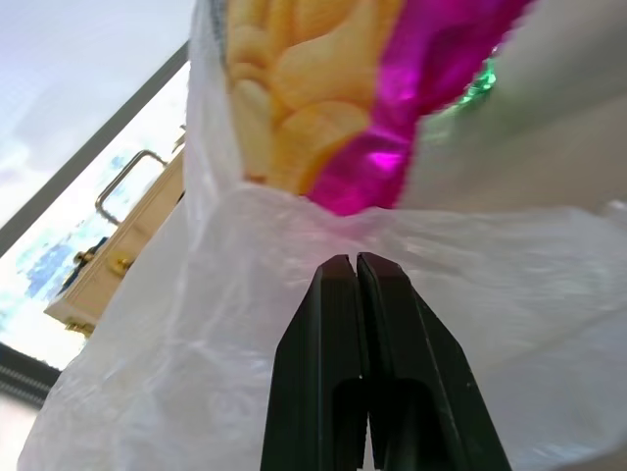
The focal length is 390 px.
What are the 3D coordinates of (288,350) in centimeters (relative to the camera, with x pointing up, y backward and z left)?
(-2.0, -6.7, 0.4)

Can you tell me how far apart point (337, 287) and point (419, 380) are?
23mm

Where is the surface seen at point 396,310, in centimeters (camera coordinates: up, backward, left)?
(-1.3, -7.0, -1.5)

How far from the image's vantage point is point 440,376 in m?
0.061

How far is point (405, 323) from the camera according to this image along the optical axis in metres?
0.068

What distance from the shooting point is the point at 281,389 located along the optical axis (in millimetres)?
62

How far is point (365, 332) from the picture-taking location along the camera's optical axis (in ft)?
0.231

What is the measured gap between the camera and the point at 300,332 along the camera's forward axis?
0.069 meters

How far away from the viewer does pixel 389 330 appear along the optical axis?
0.216 ft

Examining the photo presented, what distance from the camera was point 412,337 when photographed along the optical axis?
0.066 m

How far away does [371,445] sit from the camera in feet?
0.235

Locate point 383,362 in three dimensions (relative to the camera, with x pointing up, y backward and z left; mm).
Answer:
(-20, -62, -12)

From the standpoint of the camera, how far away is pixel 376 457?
68 mm
